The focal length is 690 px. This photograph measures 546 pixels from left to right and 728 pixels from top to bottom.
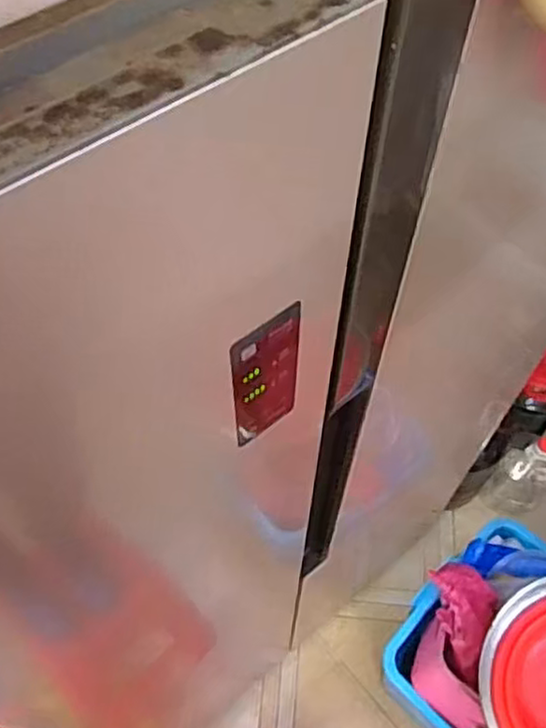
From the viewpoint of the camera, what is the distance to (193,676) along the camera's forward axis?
169.5cm

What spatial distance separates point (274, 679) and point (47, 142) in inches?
71.52

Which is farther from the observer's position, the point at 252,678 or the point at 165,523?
the point at 252,678

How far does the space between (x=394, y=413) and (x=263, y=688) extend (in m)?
0.84

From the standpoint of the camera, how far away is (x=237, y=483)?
165.7cm

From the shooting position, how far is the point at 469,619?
4.739 feet

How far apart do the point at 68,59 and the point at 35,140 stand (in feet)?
0.21

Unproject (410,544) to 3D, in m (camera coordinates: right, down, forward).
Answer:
(0.373, 0.491, 1.854)

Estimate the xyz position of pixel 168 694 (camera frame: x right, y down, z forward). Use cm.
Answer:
(-25.5, 81.1, 165.7)

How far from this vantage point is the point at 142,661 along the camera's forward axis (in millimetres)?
1608

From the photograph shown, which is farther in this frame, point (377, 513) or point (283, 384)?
point (377, 513)

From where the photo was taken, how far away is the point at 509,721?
4.282ft

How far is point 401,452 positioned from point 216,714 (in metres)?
0.83

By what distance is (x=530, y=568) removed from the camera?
5.173 feet

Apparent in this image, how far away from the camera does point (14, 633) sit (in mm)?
1395

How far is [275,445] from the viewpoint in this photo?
66.07 inches

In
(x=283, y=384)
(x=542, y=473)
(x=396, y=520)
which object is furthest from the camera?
(x=542, y=473)

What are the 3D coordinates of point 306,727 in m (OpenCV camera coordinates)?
(0.087, 0.958, 1.783)

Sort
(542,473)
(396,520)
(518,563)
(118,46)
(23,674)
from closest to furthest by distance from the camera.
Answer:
1. (118,46)
2. (23,674)
3. (518,563)
4. (396,520)
5. (542,473)

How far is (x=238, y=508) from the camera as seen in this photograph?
1.68 metres

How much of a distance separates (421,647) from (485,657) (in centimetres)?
19.6

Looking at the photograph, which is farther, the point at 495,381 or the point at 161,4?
the point at 495,381

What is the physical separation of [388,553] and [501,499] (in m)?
0.47
